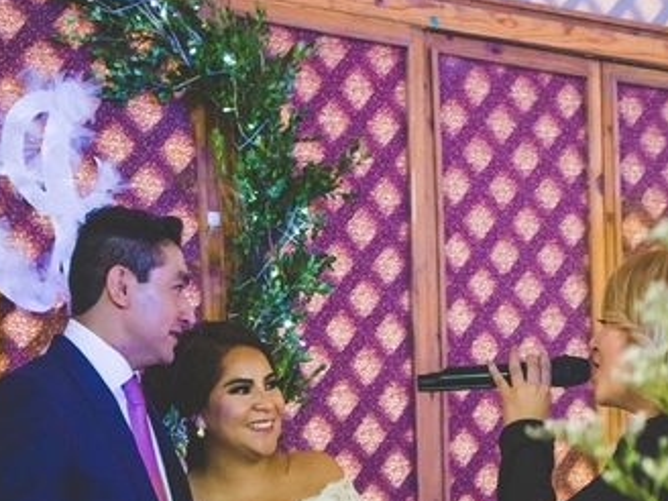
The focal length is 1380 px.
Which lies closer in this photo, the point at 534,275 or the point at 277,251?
the point at 277,251

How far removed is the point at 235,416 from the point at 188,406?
10 cm

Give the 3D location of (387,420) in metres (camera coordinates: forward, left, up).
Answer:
(3.39, -0.13, -0.42)

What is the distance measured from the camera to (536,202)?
373cm

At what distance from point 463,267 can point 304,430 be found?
65cm

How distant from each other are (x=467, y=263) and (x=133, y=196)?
99 centimetres

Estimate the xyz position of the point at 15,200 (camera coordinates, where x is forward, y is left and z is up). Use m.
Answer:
(2.80, 0.65, 0.10)

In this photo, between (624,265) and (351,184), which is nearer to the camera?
(624,265)

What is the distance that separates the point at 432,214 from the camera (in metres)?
3.47

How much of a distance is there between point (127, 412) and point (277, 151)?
0.99 meters

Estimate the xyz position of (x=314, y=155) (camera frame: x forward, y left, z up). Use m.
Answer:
(3.29, 0.05, 0.23)

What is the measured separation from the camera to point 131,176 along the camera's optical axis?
9.81ft

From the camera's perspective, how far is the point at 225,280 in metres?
3.10

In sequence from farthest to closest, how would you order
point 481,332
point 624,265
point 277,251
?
point 481,332, point 277,251, point 624,265

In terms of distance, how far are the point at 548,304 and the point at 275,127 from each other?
1.13m

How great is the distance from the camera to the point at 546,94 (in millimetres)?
3762

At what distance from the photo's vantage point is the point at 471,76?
3.60 metres

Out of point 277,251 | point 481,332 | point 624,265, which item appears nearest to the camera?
point 624,265

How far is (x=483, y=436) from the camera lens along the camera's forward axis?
358 centimetres

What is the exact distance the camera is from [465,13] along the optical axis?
11.6ft

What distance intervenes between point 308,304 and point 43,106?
0.77 m

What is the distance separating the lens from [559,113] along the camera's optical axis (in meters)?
3.79

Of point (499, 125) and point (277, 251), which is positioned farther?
point (499, 125)
